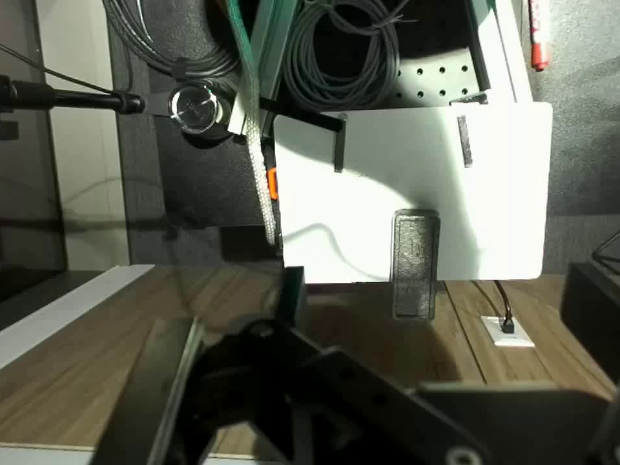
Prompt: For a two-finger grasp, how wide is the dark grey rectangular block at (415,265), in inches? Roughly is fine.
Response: 2 in

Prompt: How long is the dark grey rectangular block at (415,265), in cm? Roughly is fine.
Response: 13 cm

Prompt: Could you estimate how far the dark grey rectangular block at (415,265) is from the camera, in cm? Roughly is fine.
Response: 56 cm

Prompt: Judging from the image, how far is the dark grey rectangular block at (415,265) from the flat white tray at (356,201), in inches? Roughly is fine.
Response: 4 in

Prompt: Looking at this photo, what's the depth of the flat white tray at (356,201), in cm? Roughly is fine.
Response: 55 cm

